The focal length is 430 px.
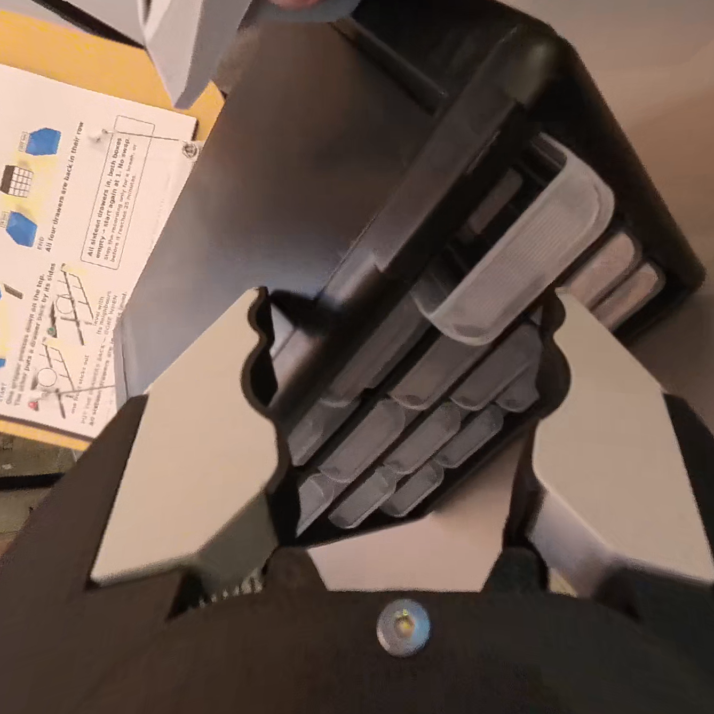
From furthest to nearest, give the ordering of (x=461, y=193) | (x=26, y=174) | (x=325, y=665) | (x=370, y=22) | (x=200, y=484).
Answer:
(x=26, y=174), (x=370, y=22), (x=461, y=193), (x=200, y=484), (x=325, y=665)

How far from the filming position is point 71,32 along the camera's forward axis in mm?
374

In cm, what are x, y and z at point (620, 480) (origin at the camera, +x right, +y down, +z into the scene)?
(4.3, 2.0, 6.7)

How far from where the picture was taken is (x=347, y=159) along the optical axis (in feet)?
0.436

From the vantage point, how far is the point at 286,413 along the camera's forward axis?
14.8 cm

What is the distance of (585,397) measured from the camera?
0.270 ft

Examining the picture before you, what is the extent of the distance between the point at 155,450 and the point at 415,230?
75mm

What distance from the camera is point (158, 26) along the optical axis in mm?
124

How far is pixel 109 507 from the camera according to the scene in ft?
0.240

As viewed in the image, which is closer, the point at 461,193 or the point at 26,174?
the point at 461,193

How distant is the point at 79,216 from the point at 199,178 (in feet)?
0.732

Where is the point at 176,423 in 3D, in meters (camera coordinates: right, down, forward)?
(-0.033, 0.012, 0.086)

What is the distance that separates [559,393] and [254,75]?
19.1cm

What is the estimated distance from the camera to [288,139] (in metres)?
0.161

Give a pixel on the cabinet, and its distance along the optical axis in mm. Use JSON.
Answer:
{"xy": [450, 159], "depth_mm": 101}

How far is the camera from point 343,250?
0.129 metres

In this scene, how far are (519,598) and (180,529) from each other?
0.048 m

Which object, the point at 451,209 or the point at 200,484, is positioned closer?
the point at 200,484
